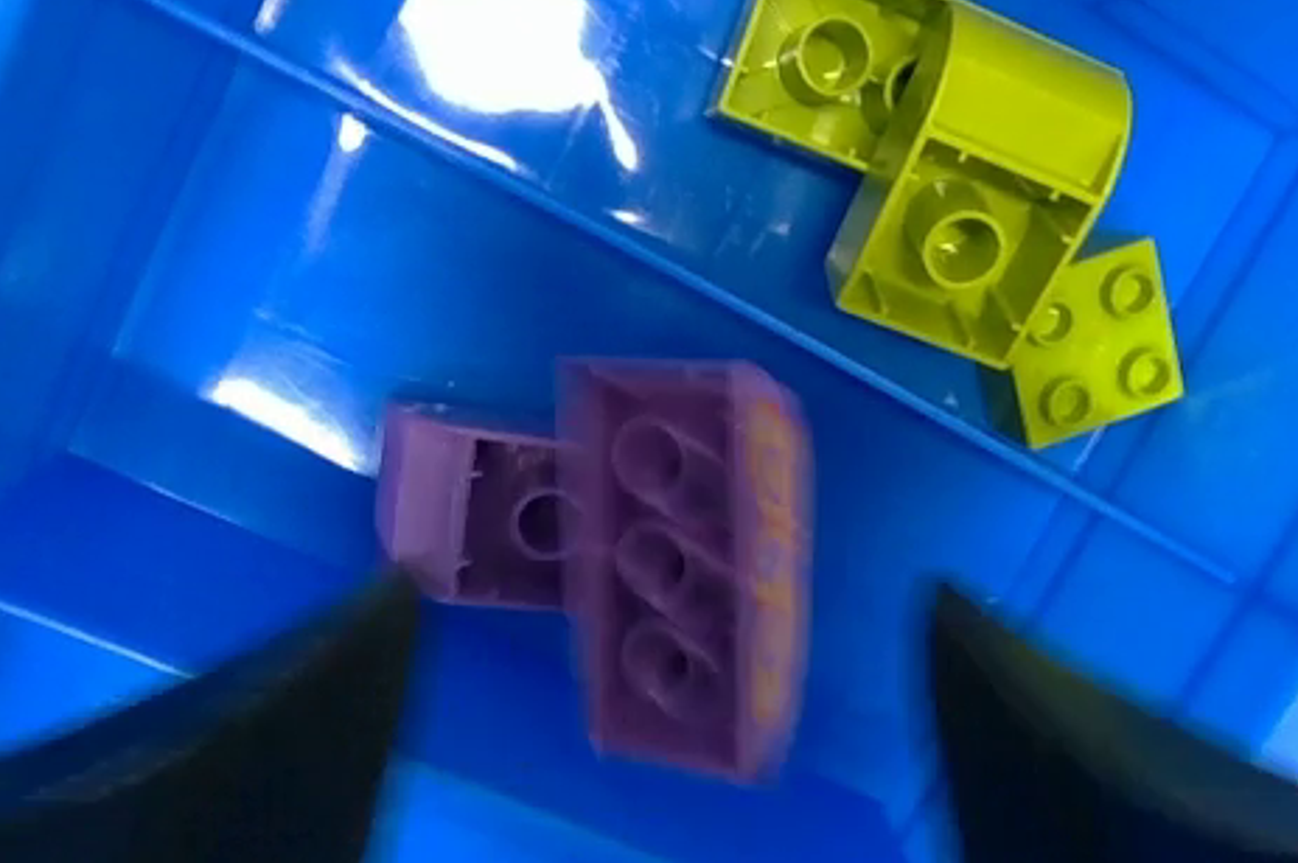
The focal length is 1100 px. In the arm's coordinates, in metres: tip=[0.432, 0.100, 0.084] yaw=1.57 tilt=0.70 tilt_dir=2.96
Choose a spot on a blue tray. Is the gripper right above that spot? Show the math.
Blue tray: at (284, 110)
Spot straight below the gripper: (662, 579)
Offset right in the picture: about -0.061 m
Offset up in the picture: about 0.068 m
Picture right, in the arm's axes = (cos(yaw), sin(yaw)) = (cos(1.57), sin(1.57)) = (0.001, 1.000)
Picture up, in the arm's axes = (-sin(yaw), cos(yaw)) = (-1.000, 0.001)
Move = offset right * picture right + offset up * picture up = -0.061 * (0.001, 1.000) + 0.068 * (-1.000, 0.001) = (-0.068, -0.061) m
Target = tip + move = (0.432, 0.100) + (-0.068, -0.061) = (0.364, 0.039) m
Distance to move = sqrt((-0.068)^2 + (-0.061)^2) = 0.091 m
Lined up (within 0.02 m)? 0.091 >= 0.02, so no
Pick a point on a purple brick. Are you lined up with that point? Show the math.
Purple brick: at (472, 505)
Spot straight below the gripper: (662, 579)
Offset right in the picture: about -0.029 m
Offset up in the picture: about 0.001 m
Picture right, in the arm's axes = (cos(yaw), sin(yaw)) = (cos(1.57), sin(1.57)) = (0.001, 1.000)
Picture up, in the arm's axes = (-sin(yaw), cos(yaw)) = (-1.000, 0.001)
Move = offset right * picture right + offset up * picture up = -0.029 * (0.001, 1.000) + 0.001 * (-1.000, 0.001) = (-0.001, -0.029) m
Target = tip + move = (0.432, 0.100) + (-0.001, -0.029) = (0.431, 0.071) m
Distance to move = sqrt((-0.001)^2 + (-0.029)^2) = 0.029 m
Lined up (within 0.02 m)? 0.029 >= 0.02, so no
